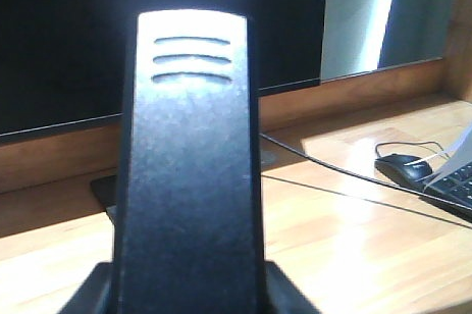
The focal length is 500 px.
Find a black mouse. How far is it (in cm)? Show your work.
Pixel: (407, 175)
Edge pixels: (384, 156), (423, 179)
Size in the image = √((423 - 384)² + (179 - 156)²) = 45 px
True size ≈ 7.7 cm
Distance from the camera = focal length · true size / size in the image = 500 · 7.7 / 45 = 85.6 cm
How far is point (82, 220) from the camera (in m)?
0.725
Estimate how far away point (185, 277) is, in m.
0.090
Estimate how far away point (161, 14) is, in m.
0.121
